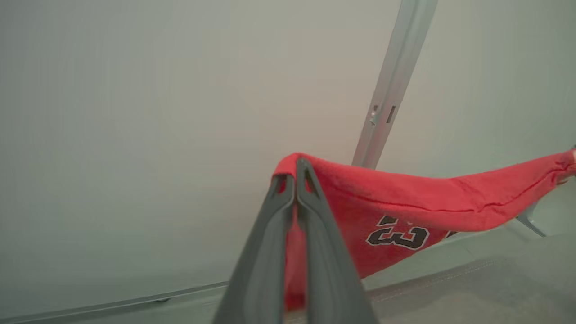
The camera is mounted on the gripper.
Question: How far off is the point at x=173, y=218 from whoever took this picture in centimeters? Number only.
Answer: 37

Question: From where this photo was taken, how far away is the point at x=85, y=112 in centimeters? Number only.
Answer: 26

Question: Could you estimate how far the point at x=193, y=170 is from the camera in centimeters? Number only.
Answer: 34

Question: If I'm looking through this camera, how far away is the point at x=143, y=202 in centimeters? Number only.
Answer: 34

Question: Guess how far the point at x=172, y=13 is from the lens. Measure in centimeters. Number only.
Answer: 24

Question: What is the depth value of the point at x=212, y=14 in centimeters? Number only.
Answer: 26

